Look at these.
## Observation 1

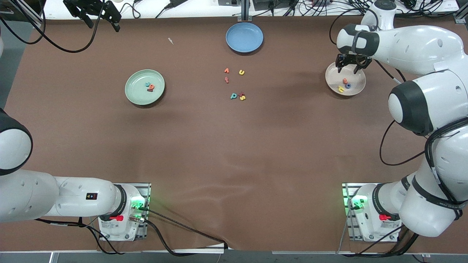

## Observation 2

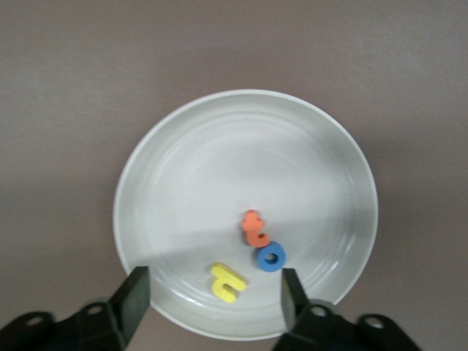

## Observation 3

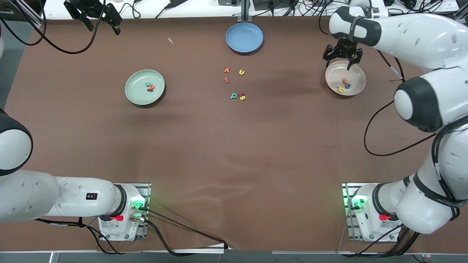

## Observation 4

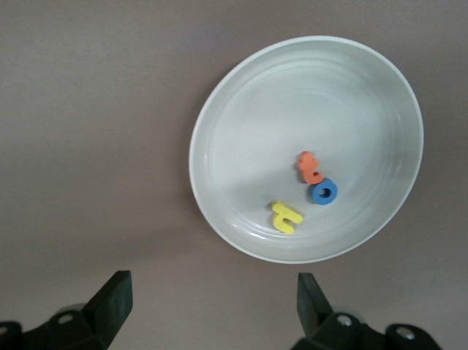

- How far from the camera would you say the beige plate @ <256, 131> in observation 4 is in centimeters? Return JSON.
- {"estimate_cm": 24.6}
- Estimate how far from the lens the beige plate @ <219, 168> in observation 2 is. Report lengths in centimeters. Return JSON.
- {"estimate_cm": 22.4}
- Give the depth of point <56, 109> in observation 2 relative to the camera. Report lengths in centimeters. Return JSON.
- {"estimate_cm": 21.4}
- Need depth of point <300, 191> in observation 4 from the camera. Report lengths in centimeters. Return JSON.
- {"estimate_cm": 26.8}
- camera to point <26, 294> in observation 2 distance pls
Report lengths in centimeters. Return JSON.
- {"estimate_cm": 24.1}
